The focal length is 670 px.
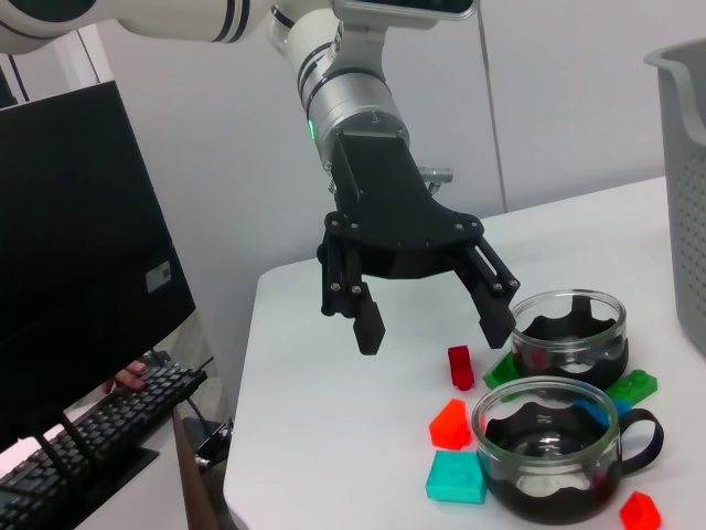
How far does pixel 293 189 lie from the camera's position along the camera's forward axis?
793mm

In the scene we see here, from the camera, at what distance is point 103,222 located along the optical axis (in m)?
0.877

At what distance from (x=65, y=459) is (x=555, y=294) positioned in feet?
2.193

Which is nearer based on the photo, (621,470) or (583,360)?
(621,470)

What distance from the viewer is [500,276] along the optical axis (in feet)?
1.294

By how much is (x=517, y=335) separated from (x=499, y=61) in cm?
41.2

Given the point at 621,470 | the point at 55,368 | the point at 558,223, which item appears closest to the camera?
the point at 621,470

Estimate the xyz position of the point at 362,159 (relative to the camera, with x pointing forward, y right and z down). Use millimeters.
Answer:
(432, 2, -70)

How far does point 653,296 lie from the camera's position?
0.539 m

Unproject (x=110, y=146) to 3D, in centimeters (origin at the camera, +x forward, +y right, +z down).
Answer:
(89.1, -32.9, -16.1)

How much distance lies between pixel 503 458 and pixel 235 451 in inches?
8.47

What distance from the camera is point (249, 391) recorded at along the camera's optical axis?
551mm

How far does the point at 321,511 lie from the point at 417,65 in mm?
512

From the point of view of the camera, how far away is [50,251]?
31.88 inches

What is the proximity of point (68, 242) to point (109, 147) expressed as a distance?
144 mm

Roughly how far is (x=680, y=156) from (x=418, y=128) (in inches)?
15.49

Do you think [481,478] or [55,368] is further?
[55,368]

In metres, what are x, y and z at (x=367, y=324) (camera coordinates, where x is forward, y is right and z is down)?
(0.376, 0.004, 0.031)

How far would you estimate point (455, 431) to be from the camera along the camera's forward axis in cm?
42.0

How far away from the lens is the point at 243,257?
2.710ft

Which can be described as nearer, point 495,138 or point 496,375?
point 496,375

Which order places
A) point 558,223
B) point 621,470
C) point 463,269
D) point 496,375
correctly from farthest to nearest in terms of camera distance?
1. point 558,223
2. point 496,375
3. point 463,269
4. point 621,470

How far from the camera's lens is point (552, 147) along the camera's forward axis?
79.1 cm
